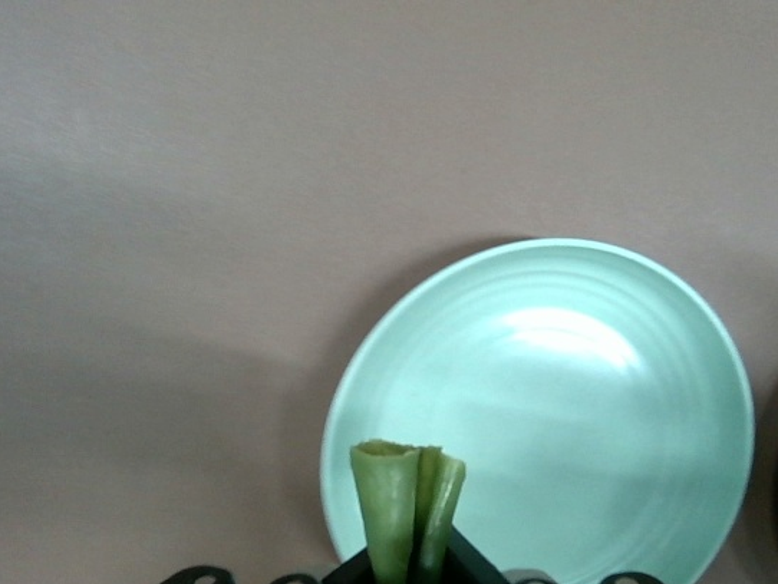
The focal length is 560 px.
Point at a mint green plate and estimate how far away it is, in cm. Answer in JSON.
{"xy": [563, 365], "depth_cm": 25.8}
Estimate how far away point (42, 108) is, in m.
0.21
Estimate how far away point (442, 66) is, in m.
0.23
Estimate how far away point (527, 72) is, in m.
0.24
